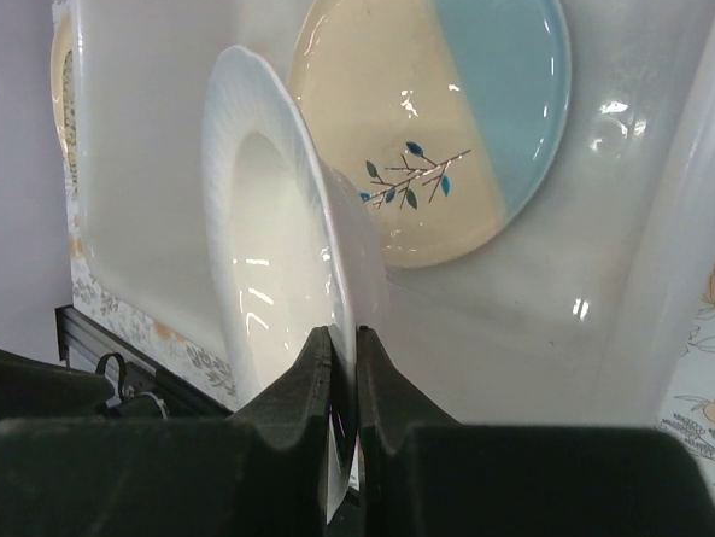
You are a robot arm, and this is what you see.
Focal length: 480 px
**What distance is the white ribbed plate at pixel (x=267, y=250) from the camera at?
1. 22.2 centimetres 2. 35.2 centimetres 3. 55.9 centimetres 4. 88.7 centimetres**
1

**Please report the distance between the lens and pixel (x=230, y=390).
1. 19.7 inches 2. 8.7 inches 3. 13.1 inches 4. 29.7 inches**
1

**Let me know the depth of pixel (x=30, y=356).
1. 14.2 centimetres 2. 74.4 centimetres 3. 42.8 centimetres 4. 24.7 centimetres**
2

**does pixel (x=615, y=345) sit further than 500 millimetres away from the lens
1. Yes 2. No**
2

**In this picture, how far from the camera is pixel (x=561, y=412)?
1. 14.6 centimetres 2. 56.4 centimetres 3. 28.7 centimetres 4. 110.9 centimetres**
3

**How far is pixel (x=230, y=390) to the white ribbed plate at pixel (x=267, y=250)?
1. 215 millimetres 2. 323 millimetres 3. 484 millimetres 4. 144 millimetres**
2

